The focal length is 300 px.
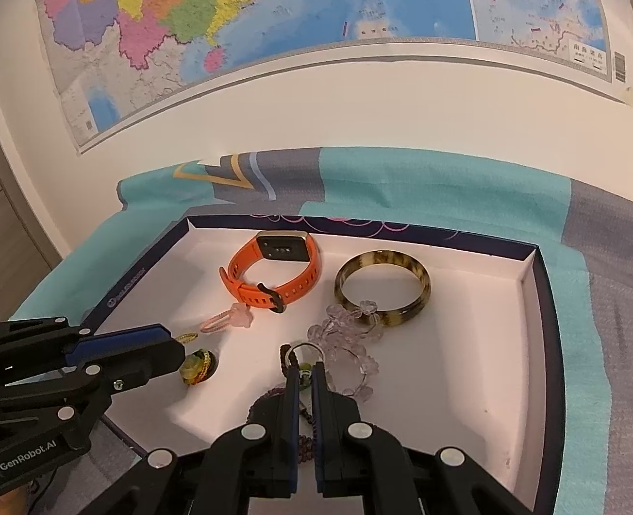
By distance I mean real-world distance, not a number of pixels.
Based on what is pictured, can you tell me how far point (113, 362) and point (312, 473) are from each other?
10.3 cm

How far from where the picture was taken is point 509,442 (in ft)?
0.317

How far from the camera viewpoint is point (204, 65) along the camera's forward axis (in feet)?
0.961

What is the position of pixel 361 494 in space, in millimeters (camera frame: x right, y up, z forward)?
(13, -61, 59)

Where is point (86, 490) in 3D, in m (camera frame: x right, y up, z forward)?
(-0.142, -0.136, 0.097)

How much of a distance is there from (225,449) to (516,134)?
0.303 metres

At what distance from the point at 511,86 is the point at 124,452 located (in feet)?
1.298

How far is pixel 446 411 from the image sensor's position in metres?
0.118

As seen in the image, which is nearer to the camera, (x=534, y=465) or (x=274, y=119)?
(x=534, y=465)

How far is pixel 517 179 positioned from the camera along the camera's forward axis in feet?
0.718

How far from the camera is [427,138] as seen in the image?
0.842 feet

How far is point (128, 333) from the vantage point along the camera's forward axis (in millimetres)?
127

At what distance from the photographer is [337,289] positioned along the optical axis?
0.184 meters

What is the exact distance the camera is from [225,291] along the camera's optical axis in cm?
21.5

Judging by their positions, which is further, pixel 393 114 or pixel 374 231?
pixel 393 114

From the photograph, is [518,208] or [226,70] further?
[226,70]

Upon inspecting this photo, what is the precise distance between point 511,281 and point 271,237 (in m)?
0.175
